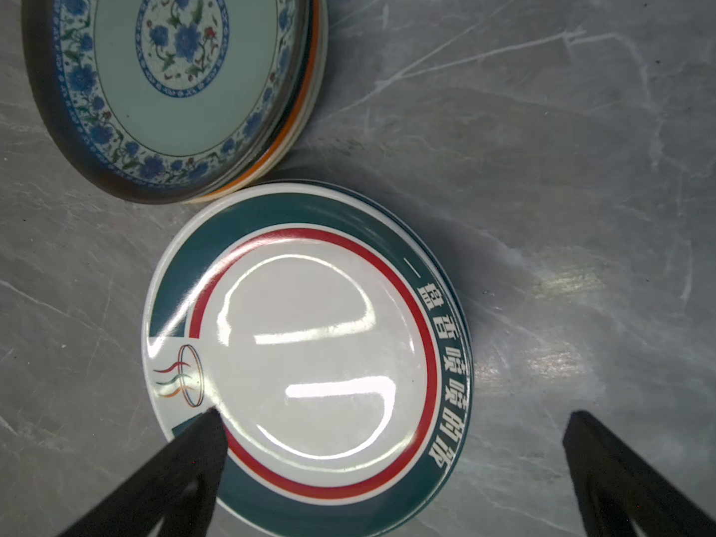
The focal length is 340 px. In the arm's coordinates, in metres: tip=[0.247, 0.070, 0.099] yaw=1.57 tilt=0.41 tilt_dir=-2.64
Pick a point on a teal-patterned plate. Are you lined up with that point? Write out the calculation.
Teal-patterned plate: pixel (172, 60)
Spot straight below the gripper: (425, 335)
Gap right in the image ≈ -0.121 m
Gap up in the image ≈ 0.121 m
Image right, in the arm's axes = (cos(yaw), sin(yaw)) = (cos(1.57), sin(1.57)) = (0.001, 1.000)
Image up, in the arm's axes = (-sin(yaw), cos(yaw)) = (-1.000, 0.001)
Move = gap right × image right + gap up × image up = -0.121 × (0.001, 1.000) + 0.121 × (-1.000, 0.001) = (-0.121, -0.121) m
New position = tip + move = (0.247, 0.070) + (-0.121, -0.121) = (0.126, -0.051) m
Distance to move = √((-0.121)² + (-0.121)²) = 0.171 m
Lined up (within 0.02 m)? 0.171 ≥ 0.02, so no
